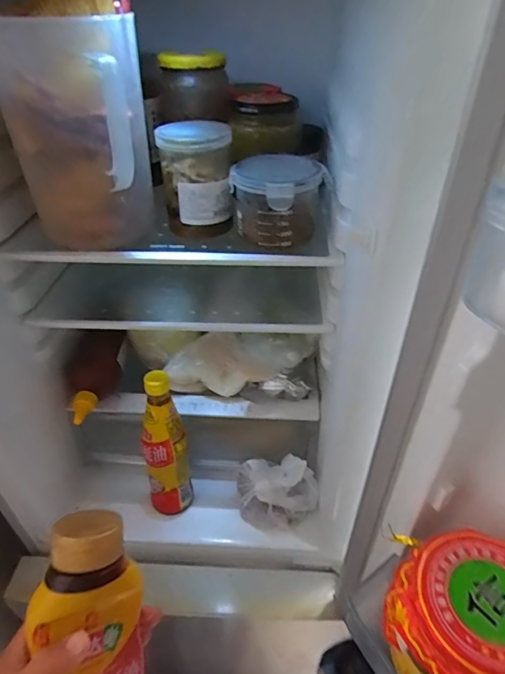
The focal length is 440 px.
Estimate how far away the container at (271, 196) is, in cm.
50.8
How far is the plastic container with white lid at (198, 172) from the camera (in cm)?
52.1
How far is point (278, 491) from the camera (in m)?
0.630
